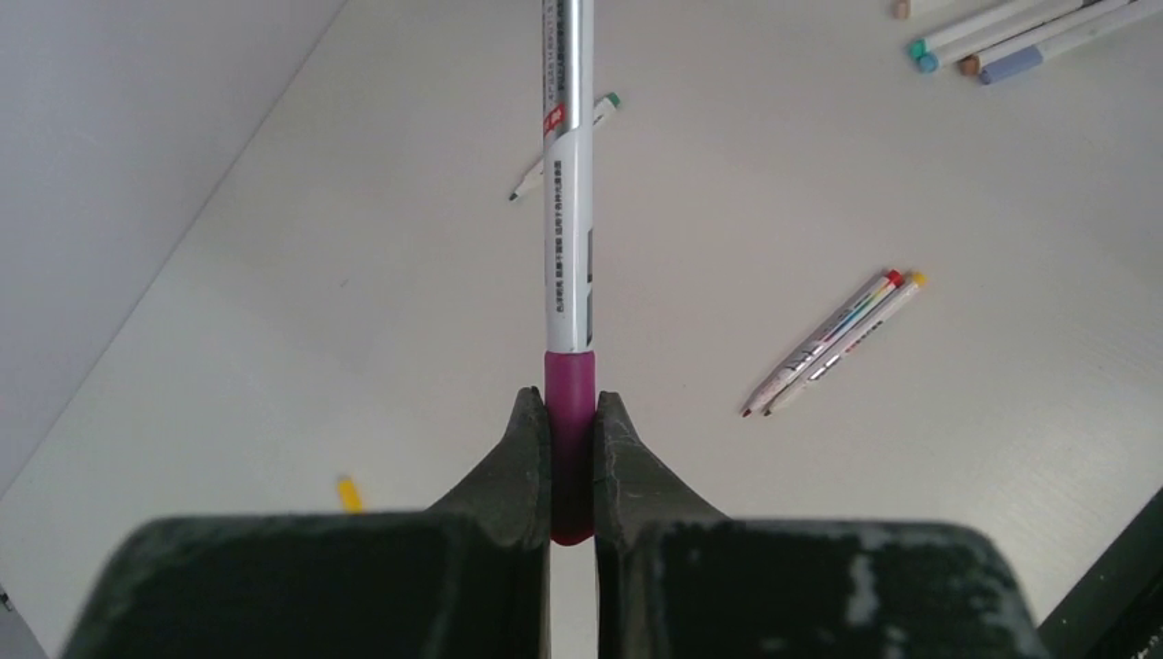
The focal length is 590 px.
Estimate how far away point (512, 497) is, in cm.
8.1
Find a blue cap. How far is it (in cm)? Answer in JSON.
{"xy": [1023, 61], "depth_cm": 36.9}
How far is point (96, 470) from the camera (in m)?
0.547
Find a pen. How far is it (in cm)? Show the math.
Pixel: (874, 294)
Opposite edges: (743, 412), (897, 271)
Span in pixels = sqrt((897 - 743)^2 + (412 - 271)^2) = 209 px
Physical span: about 13.4 cm
Depth = focal length * physical span / span in pixels = 590 * 13.4 / 209 = 37.8 cm
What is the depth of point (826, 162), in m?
0.402
